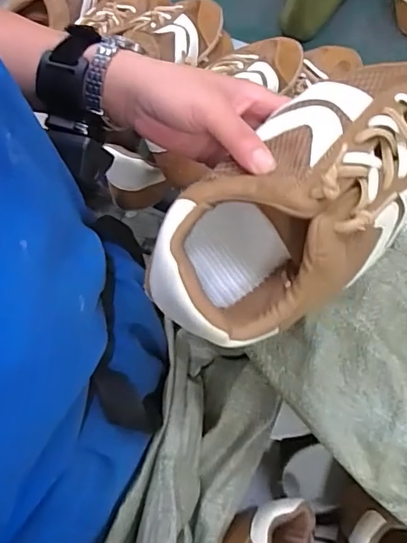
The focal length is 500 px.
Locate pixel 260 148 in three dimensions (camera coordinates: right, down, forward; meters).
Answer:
(0.034, -0.074, 0.286)

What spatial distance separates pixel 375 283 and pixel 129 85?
26.3 centimetres

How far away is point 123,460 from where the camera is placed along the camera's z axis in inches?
16.07

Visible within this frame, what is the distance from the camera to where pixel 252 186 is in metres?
0.28

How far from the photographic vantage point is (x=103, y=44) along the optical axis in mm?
309

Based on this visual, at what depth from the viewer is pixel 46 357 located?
0.23m

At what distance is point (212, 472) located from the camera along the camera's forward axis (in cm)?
49.8

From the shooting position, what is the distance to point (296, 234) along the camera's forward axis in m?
0.30

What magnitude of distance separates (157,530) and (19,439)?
0.24 meters

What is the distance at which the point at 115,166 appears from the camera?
494 mm

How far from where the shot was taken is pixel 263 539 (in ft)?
1.61

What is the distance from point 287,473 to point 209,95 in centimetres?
40.6

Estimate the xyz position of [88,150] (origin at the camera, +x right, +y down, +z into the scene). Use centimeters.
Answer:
(-7.8, -8.4, 33.1)

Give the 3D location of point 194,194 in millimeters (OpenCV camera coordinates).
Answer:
(-5, -47, 289)

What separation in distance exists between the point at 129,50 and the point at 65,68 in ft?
0.15

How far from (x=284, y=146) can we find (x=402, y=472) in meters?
0.26

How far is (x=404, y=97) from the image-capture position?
289 mm
